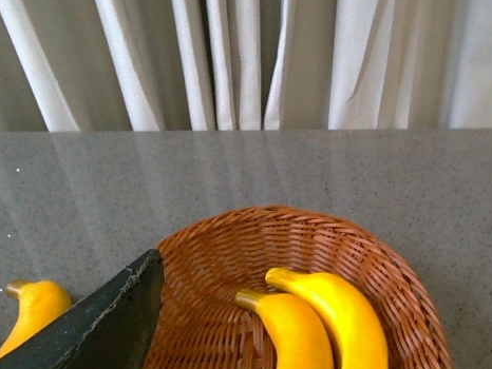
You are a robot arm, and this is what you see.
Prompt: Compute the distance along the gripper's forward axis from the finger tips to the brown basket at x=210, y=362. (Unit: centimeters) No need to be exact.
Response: 12

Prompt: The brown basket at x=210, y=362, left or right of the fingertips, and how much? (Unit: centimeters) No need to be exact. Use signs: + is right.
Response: -8

